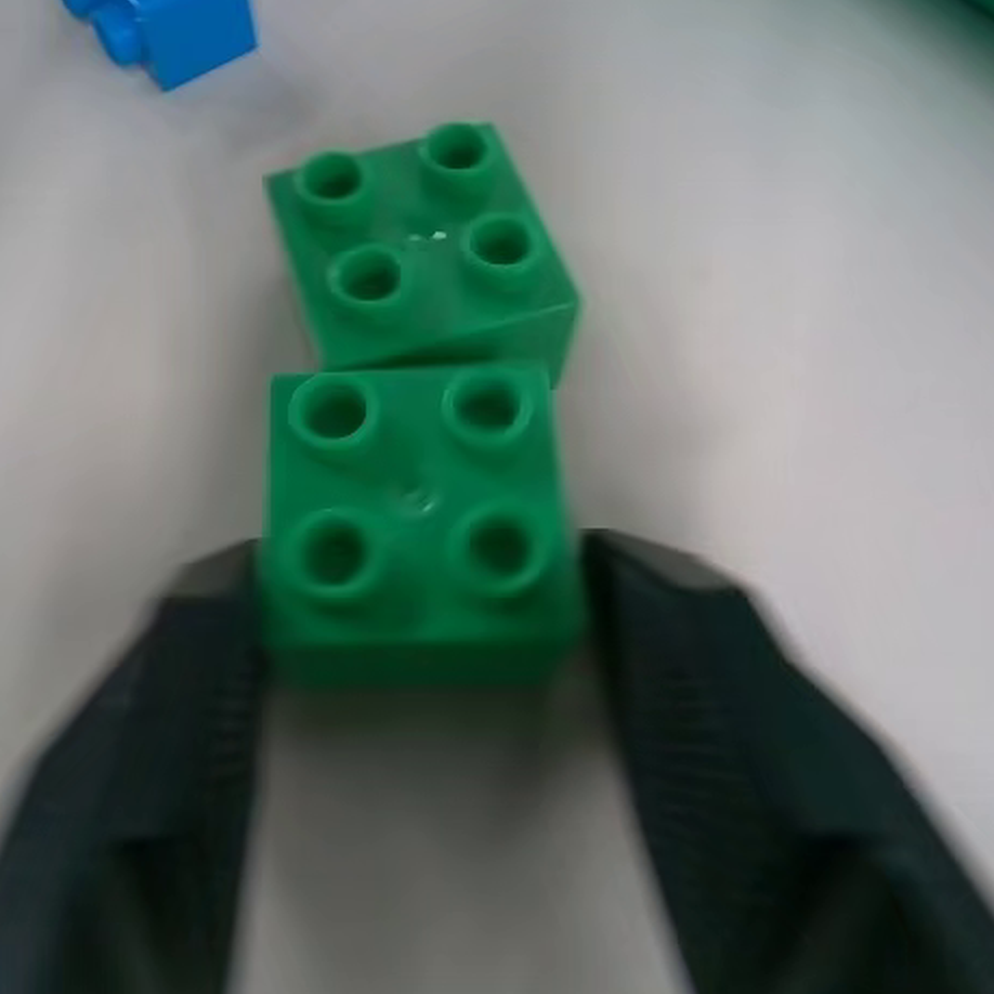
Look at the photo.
Tell me which of the green block at (416, 559) and the blue block at (180, 27) is more distant from the lens. Tell me briefly.
=> I think the blue block.
Does the green block at (416, 559) stretch wider than 80 mm? Reply YES or NO.
=> NO
